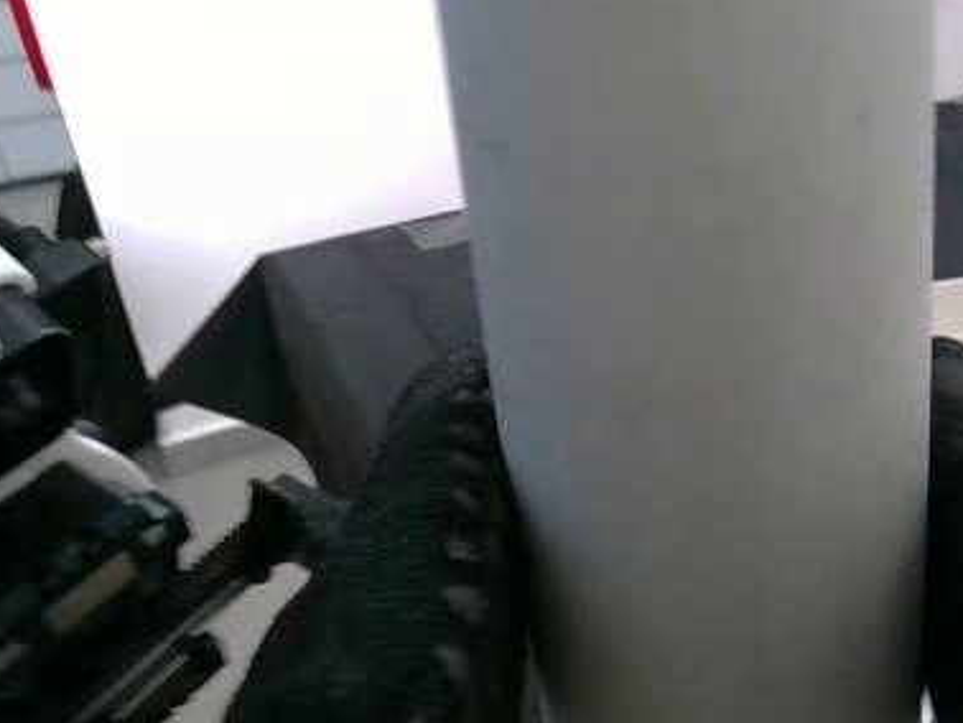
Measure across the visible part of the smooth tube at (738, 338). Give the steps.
True span ≈ 3.0 cm
Endpoints: (487, 338), (926, 338)
Span in pixels = 926 − 487 = 439 px
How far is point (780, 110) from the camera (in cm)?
6.0
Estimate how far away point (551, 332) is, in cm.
6.8
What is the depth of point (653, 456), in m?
0.068
